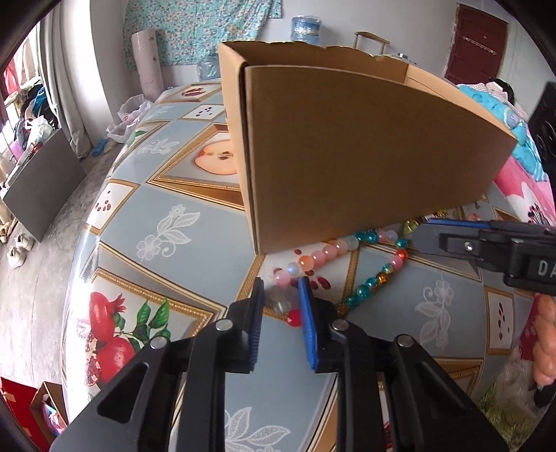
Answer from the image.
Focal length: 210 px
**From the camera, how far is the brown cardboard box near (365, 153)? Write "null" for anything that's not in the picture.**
Looking through the camera, the brown cardboard box near (365, 153) is about 3 inches away.

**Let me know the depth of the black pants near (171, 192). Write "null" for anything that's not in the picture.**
null

